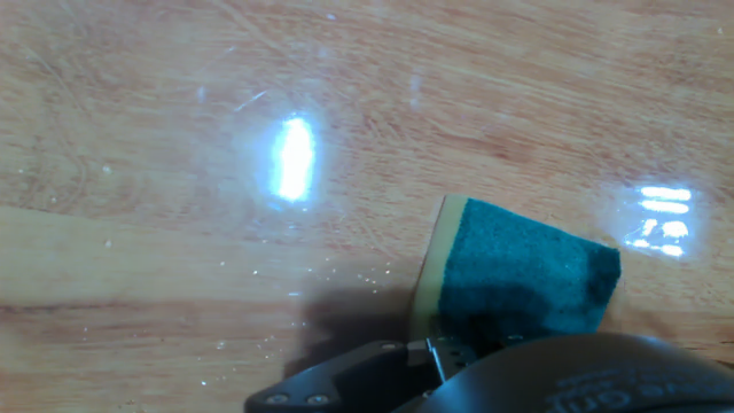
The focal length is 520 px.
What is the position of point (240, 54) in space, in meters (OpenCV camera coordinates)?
(-0.057, -0.066, 0.221)

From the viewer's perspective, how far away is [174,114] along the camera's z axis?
0.712 ft

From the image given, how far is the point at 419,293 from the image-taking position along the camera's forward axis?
222mm

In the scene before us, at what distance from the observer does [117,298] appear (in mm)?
212

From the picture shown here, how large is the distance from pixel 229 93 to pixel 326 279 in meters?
0.089

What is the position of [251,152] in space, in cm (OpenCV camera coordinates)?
(-5.2, -2.4, 22.1)

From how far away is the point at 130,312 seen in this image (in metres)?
0.213

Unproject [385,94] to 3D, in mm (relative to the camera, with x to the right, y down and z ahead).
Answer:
(5, -50, 229)

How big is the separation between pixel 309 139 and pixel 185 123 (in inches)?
2.03

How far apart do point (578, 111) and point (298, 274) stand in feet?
0.484

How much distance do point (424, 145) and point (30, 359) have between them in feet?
0.605

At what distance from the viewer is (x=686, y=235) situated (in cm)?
24.6

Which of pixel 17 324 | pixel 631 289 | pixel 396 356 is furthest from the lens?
pixel 631 289

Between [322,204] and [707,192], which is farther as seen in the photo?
[707,192]

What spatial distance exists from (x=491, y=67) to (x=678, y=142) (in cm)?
9.7

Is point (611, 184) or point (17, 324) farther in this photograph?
point (611, 184)

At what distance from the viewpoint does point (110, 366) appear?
21.1 cm

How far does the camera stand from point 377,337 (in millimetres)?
226

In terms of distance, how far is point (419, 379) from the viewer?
13.8 cm

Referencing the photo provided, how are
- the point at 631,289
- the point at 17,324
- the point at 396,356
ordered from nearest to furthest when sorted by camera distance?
1. the point at 396,356
2. the point at 17,324
3. the point at 631,289

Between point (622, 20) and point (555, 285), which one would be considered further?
point (622, 20)

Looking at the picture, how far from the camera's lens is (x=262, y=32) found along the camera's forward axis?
223mm

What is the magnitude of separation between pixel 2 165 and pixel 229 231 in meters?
0.093
